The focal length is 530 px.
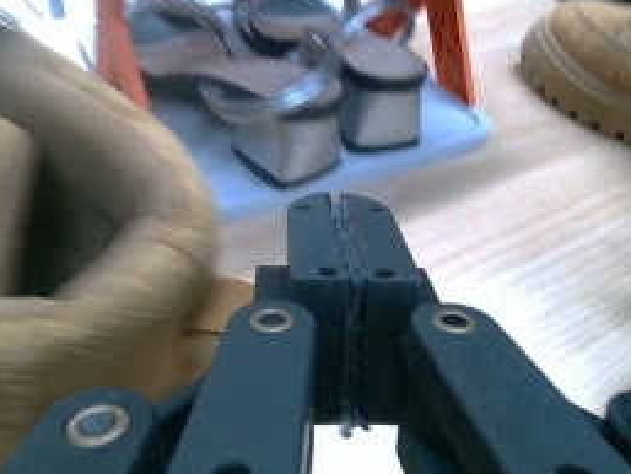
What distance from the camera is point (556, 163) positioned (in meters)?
0.38

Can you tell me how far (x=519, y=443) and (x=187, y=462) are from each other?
0.111 ft

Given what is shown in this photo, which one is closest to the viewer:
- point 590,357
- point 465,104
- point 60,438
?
point 60,438

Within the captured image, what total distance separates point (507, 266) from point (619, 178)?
0.14 meters

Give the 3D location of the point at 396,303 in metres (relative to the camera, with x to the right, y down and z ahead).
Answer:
(0.013, 0.011, 0.085)

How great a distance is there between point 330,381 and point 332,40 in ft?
0.77

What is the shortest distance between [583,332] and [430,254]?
87 mm

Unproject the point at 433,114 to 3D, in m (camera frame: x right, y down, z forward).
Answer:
(0.085, -0.089, 0.390)

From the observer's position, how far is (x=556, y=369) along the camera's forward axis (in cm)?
25.7

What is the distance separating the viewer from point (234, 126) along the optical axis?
13.92 inches

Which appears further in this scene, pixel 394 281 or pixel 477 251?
pixel 477 251

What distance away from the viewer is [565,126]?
417mm

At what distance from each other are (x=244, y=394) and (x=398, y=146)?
0.30 meters

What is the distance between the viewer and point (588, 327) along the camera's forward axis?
0.913 feet

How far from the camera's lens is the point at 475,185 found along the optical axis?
35.2cm

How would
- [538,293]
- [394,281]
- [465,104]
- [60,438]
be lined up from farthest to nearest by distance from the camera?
[465,104]
[538,293]
[394,281]
[60,438]

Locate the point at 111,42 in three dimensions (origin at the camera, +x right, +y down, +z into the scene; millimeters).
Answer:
(-112, -106, 290)

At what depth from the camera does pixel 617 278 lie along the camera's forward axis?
0.31 m

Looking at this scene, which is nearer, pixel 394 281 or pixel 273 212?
pixel 394 281

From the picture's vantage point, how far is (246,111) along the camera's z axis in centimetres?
26.7

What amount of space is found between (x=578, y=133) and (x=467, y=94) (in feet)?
0.31

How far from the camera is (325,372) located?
0.09 m

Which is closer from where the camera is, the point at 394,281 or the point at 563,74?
the point at 394,281
